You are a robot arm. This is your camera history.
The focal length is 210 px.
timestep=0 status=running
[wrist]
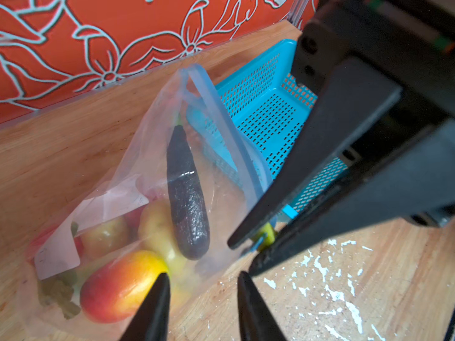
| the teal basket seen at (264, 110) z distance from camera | 0.520 m |
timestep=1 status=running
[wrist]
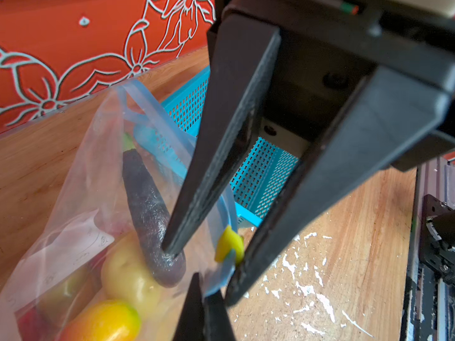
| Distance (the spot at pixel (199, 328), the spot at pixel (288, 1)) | 0.102 m |
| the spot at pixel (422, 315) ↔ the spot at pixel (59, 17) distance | 0.804 m |
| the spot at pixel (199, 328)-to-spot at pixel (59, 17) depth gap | 0.266 m |
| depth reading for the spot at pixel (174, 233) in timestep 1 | 0.072 m |
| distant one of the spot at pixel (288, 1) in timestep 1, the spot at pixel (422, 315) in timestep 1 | the spot at pixel (422, 315) in timestep 1 |
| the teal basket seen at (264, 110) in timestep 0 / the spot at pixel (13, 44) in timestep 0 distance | 0.491 m |
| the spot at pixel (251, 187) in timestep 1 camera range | 0.448 m |
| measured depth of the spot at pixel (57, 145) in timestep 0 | 0.353 m |
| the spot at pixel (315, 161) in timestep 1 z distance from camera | 0.065 m |
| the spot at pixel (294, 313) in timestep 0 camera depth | 0.344 m |
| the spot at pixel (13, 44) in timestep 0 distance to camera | 0.294 m |
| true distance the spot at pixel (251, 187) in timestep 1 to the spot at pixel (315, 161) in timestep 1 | 0.386 m |
